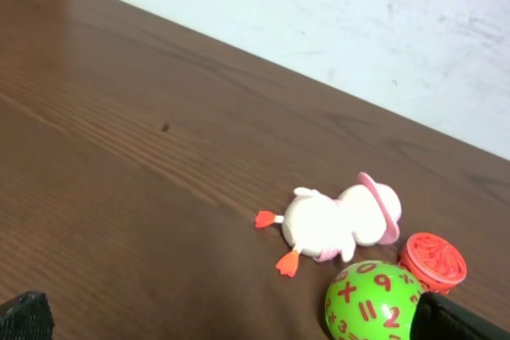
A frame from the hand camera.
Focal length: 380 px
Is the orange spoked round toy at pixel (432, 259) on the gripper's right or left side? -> Right.
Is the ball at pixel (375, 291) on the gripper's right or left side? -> Right.
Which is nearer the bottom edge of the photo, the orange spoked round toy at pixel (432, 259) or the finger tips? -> The finger tips.
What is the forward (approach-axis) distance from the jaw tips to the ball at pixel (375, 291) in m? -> About 0.106m.
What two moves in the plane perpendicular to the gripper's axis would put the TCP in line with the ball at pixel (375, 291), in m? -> 0.092m right, then 0.090m down.
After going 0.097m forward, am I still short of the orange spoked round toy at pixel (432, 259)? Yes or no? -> Yes.
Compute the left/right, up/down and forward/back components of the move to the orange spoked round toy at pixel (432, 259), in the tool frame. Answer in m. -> 0.175m right, then 0.130m down, then 0.187m forward.
